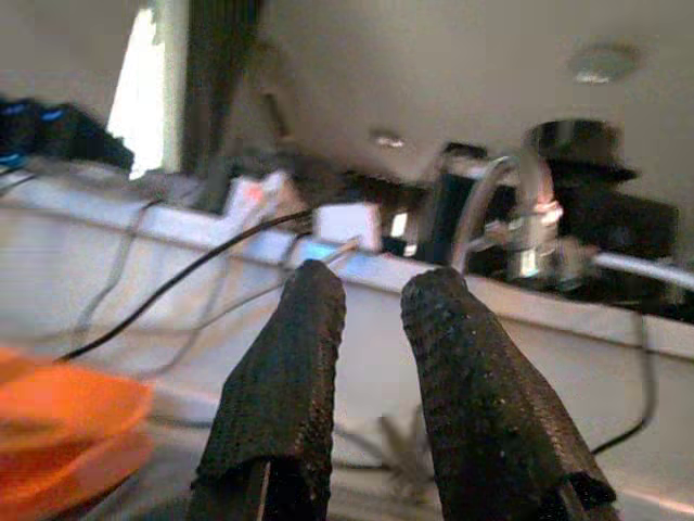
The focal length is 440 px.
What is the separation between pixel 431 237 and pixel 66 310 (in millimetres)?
458

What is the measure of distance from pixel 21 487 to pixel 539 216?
1.240ft

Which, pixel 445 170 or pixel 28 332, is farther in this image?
pixel 445 170

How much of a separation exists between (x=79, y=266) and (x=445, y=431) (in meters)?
0.541

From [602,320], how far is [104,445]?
0.487m

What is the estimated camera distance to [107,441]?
1.034 ft

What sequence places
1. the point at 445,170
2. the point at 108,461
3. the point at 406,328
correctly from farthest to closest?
the point at 445,170 → the point at 108,461 → the point at 406,328

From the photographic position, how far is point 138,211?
0.496 metres

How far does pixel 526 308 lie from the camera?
47.4cm

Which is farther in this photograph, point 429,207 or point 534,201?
point 429,207

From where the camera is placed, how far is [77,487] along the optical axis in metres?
0.301

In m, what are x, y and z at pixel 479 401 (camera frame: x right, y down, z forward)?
(0.020, 0.022, 0.065)

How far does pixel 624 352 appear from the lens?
493 millimetres

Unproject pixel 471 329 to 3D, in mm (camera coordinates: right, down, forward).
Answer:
(21, 13, 74)

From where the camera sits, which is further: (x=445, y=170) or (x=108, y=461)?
(x=445, y=170)

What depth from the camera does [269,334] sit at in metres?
0.075

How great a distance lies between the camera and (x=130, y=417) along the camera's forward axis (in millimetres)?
342

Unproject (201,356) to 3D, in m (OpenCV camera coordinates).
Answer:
(-0.163, 0.117, 0.489)

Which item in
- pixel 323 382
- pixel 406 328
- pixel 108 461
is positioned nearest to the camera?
pixel 323 382

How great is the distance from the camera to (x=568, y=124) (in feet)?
2.237

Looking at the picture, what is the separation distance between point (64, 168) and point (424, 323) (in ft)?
1.633

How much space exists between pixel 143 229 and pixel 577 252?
442 millimetres

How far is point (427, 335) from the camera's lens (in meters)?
0.084
